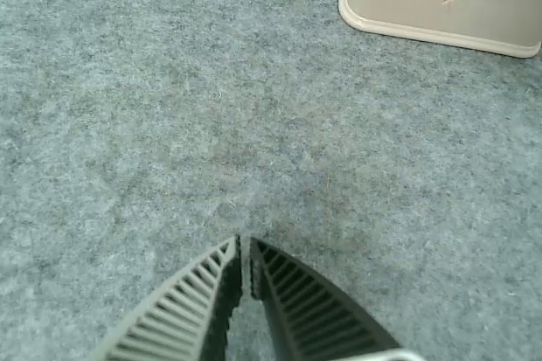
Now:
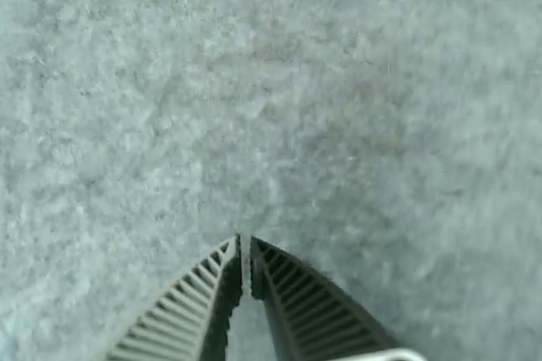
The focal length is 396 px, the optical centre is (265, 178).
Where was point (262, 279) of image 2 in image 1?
on the gripper
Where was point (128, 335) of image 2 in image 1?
on the gripper
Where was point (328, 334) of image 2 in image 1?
on the gripper
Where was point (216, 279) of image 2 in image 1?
on the gripper
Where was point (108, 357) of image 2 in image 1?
on the gripper
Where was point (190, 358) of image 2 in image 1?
on the gripper
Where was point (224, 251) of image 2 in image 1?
on the gripper
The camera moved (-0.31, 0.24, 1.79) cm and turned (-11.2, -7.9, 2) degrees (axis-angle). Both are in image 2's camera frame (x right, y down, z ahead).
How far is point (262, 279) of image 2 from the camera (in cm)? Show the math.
In image 1: it moves with the camera, so can't triangulate
Depth by eye ≈ 11.3 cm
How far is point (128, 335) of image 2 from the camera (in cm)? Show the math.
In image 1: it moves with the camera, so can't triangulate
Depth by eye ≈ 9.1 cm
